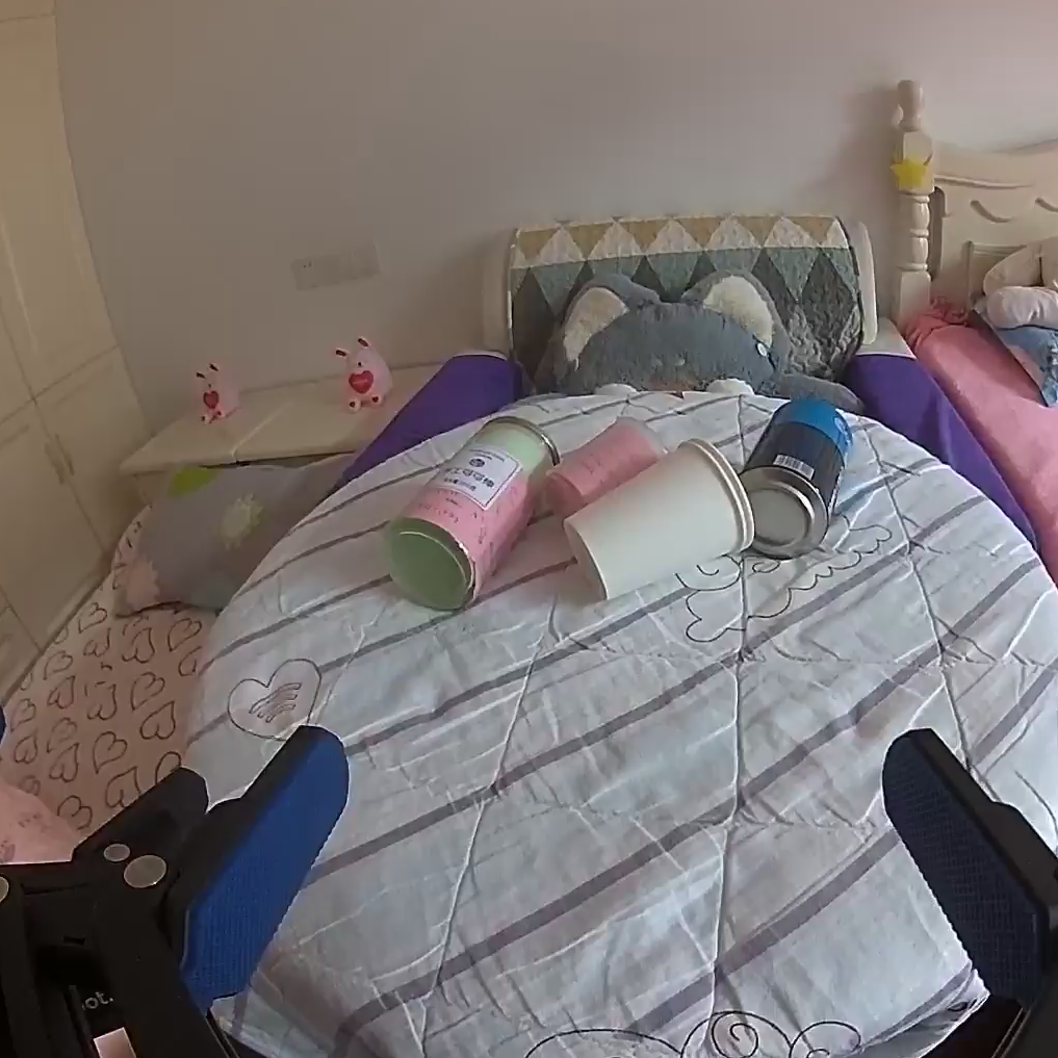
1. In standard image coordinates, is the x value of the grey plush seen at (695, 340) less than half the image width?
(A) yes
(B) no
(B)
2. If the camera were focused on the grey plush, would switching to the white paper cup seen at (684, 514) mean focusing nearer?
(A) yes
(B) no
(A)
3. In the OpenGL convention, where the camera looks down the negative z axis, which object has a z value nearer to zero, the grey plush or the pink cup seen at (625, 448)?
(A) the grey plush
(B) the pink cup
(B)
